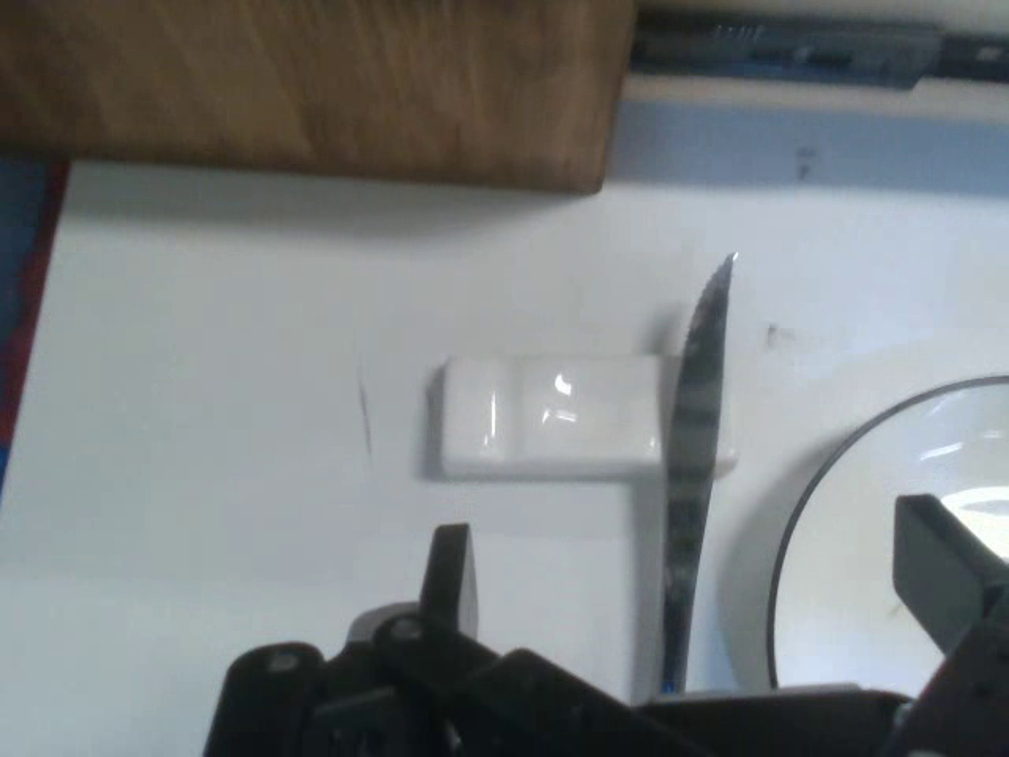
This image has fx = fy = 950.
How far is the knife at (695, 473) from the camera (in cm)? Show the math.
Physical size ≈ 1.7 cm
Endpoints: (666, 471), (715, 475)
Size in the image = √((715 - 666)² + (475 - 471)²) = 49 px
Distance from the camera = focal length · physical size / size in the image = 950 · 1.7 / 49 = 33.0 cm
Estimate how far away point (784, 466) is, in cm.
34.9
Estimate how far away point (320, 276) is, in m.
0.372
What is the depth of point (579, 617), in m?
0.334
